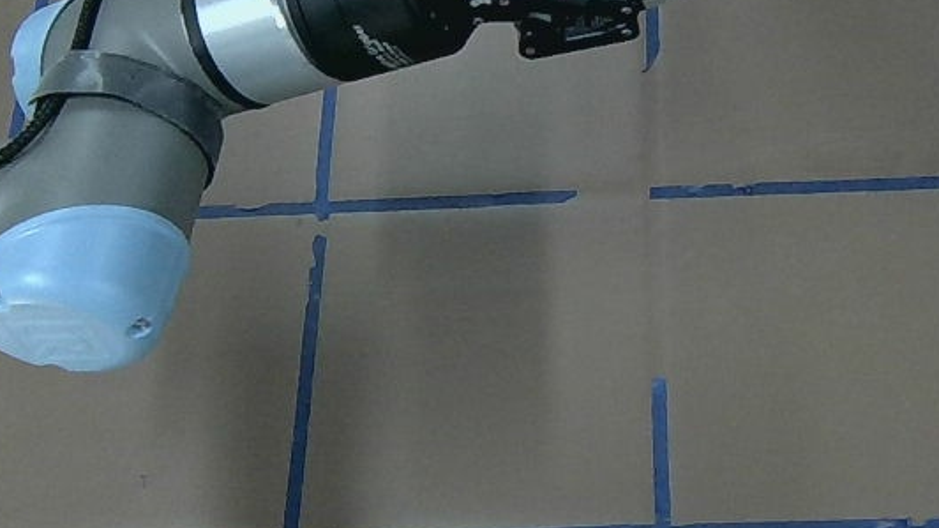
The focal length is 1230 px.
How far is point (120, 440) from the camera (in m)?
0.83
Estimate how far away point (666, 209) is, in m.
0.88
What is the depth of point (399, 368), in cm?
84.0
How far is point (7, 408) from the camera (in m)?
0.84
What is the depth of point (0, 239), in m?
0.49
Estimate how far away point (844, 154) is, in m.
0.89
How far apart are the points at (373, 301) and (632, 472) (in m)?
0.22
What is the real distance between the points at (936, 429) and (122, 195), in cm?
52.7
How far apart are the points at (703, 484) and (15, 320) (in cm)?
44.3
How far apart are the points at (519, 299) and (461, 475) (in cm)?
12.7
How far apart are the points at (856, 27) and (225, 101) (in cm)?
51.9
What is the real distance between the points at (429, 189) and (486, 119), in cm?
6.8
